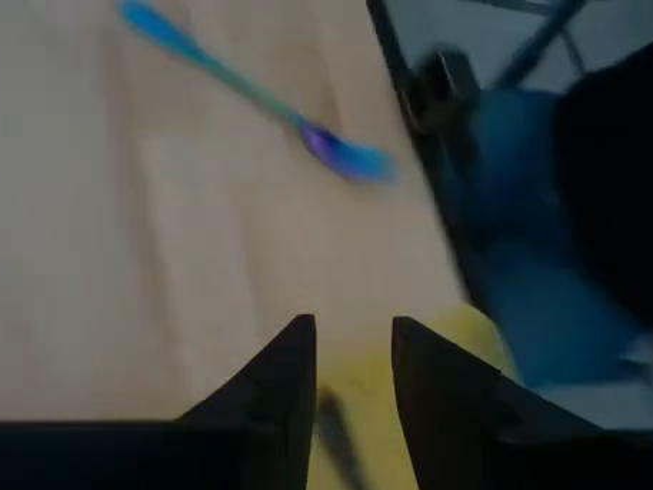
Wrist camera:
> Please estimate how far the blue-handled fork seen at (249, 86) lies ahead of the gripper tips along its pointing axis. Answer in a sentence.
The approach-axis offset between the TCP and the blue-handled fork seen at (249, 86) is 23.2 cm.
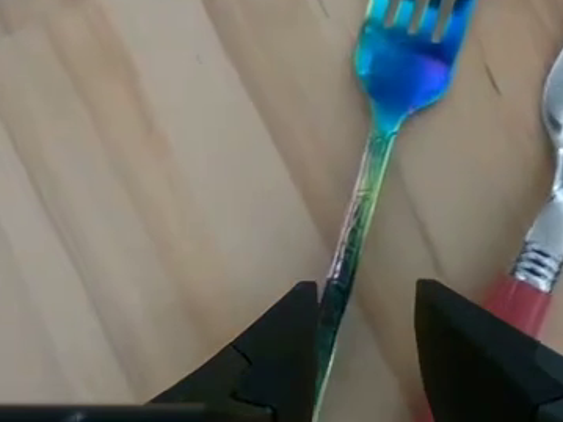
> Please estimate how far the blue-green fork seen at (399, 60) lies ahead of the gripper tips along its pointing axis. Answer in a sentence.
The approach-axis offset between the TCP and the blue-green fork seen at (399, 60) is 2.8 cm.
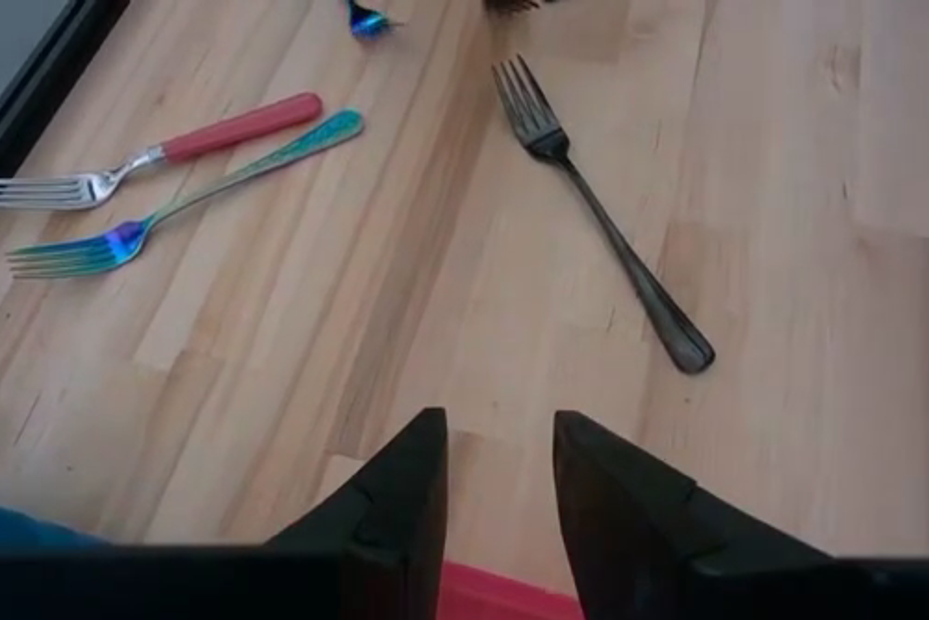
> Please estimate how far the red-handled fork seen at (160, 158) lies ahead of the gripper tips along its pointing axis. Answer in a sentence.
The approach-axis offset between the TCP and the red-handled fork seen at (160, 158) is 27.0 cm.
